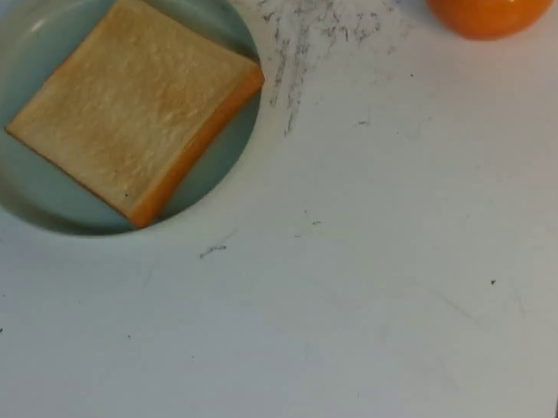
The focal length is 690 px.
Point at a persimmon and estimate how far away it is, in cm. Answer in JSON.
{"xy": [487, 10], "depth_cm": 39.4}
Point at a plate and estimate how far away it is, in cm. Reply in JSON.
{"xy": [46, 25], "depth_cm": 46.3}
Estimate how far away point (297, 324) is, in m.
0.40
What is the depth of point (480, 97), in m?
0.43
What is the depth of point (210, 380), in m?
0.39
